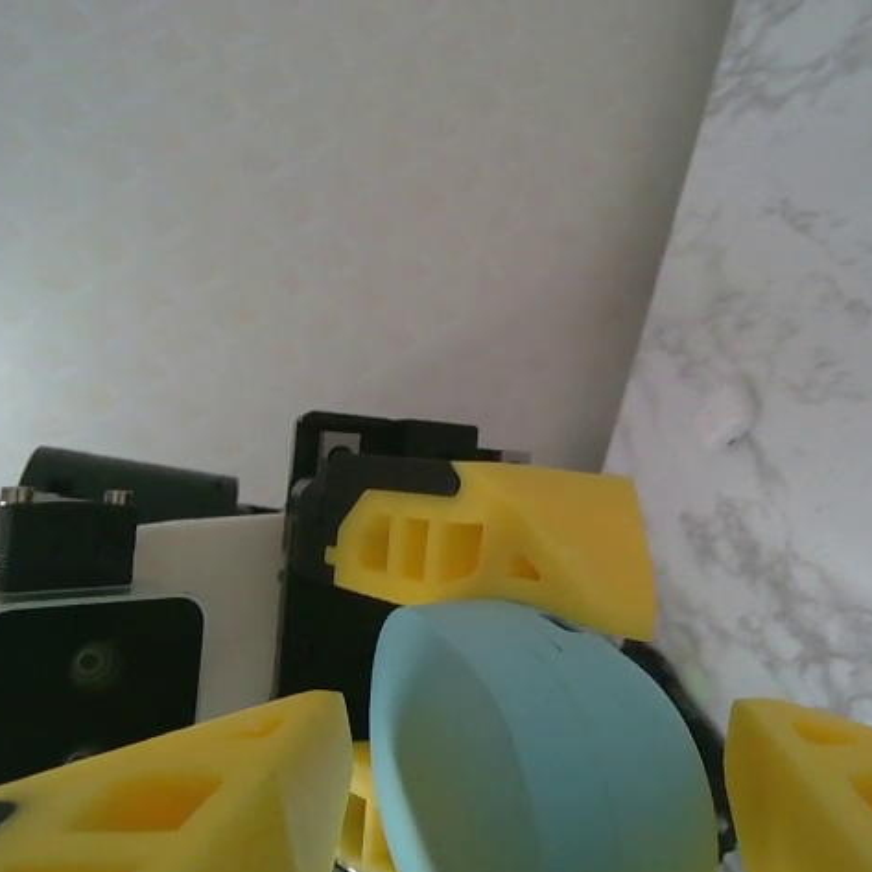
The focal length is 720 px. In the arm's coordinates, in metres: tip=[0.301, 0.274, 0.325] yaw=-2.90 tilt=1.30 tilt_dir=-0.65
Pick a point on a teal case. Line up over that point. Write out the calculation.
Teal case: pixel (531, 760)
Where the gripper would land: (545, 716)
Error right in the image ≈ 0.015 m
Error up in the image ≈ -0.005 m
Image right, in the arm's axes = (cos(yaw), sin(yaw)) = (cos(-2.90), sin(-2.90)) = (-0.971, -0.239)
Image up, in the arm's axes = (-sin(yaw), cos(yaw)) = (0.239, -0.971)
Move = error right · image right + error up · image up = 0.015 · (-0.971, -0.239) + (-0.005) · (0.239, -0.971) = (-0.016, 0.001) m
Target = tip + move = (0.301, 0.274) + (-0.016, 0.001) = (0.285, 0.275) m
Distance to move = √((-0.016)² + 0.001²) = 0.016 m
Already lined up (within 0.02 m)? 0.016 < 0.02, so yes
